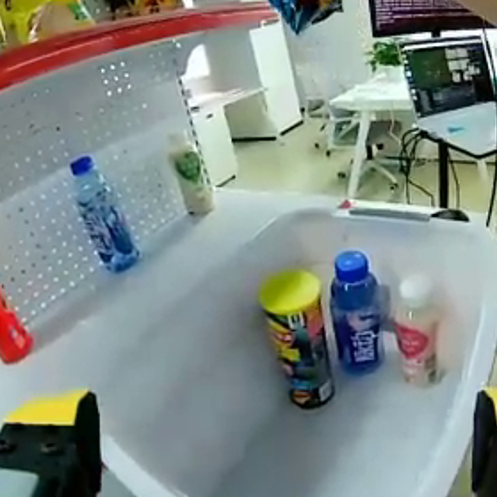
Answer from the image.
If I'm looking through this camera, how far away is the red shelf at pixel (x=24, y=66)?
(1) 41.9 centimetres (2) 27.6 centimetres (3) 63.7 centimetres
2

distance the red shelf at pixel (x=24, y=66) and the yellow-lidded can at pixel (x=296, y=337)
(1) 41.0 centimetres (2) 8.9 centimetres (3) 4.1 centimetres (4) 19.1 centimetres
1

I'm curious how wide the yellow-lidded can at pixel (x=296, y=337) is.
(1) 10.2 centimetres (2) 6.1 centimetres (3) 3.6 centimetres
2

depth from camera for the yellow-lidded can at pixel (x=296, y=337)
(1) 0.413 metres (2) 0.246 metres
1

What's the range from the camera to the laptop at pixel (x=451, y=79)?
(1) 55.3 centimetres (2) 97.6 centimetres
2

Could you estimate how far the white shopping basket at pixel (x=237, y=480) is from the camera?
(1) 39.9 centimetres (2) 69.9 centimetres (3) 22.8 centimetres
1

